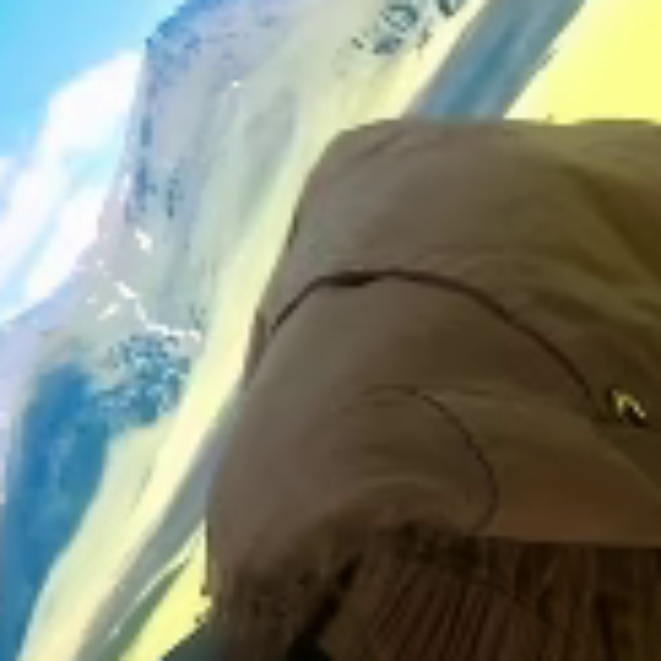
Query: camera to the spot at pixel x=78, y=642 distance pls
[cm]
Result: 61.6
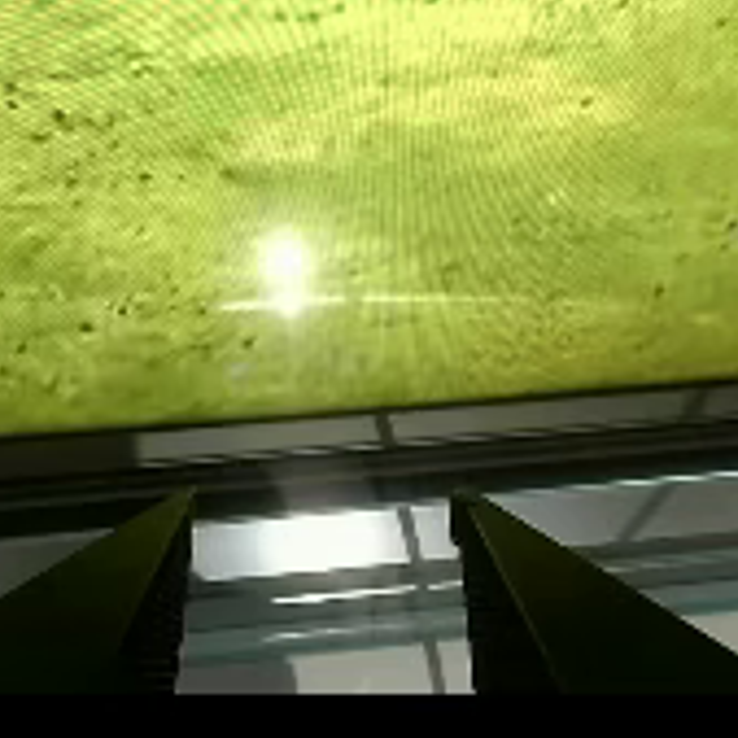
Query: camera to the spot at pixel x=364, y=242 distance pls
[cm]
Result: 26.3
